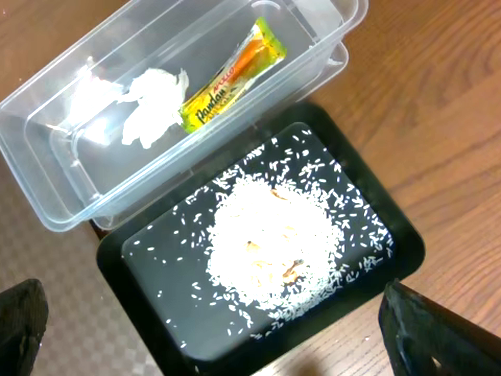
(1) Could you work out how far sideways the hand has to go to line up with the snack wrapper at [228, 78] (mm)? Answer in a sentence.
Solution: The off-center distance of the snack wrapper at [228, 78] from the gripper centerline is 18 mm right.
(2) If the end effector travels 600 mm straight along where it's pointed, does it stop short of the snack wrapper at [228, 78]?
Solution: No.
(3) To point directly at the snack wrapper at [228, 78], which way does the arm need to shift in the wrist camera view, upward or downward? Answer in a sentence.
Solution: Per the wrist feed, pointing the jaws at the snack wrapper at [228, 78] needs a move up.
